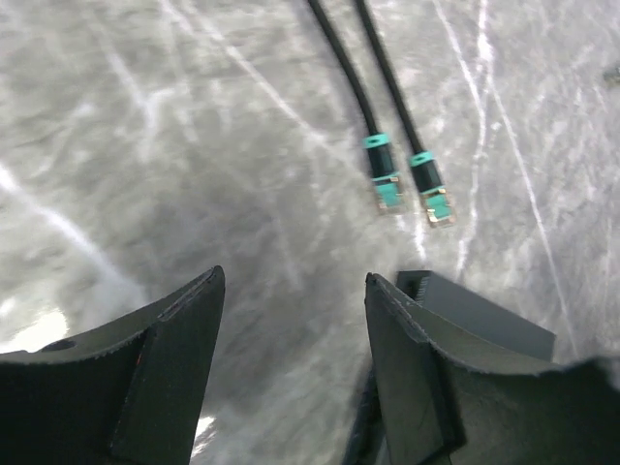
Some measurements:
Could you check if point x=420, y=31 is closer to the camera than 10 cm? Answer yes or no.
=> no
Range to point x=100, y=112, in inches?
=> Estimated at 6.0 in.
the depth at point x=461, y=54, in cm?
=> It's about 24.5 cm away.
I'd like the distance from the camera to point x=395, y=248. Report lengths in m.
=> Its depth is about 0.207 m.
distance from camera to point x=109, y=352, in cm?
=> About 7.0 cm.
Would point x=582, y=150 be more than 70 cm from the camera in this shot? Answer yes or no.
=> no
